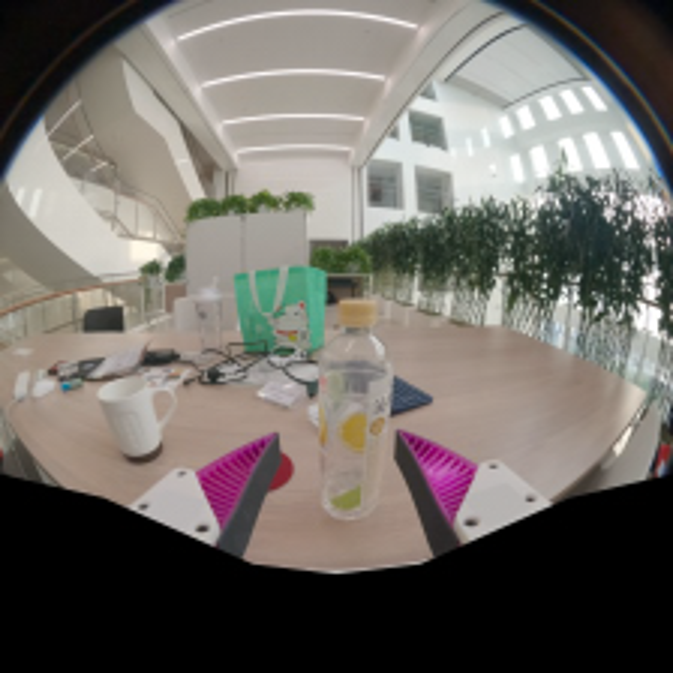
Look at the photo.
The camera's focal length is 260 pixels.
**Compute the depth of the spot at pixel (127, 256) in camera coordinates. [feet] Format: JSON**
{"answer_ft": 12.1}

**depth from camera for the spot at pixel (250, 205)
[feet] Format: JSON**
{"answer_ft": 9.4}

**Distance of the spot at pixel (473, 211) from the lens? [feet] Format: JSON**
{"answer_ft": 8.0}

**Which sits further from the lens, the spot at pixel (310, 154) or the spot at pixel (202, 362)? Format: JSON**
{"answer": "spot at pixel (310, 154)"}

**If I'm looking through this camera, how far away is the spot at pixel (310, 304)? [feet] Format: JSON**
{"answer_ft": 2.5}

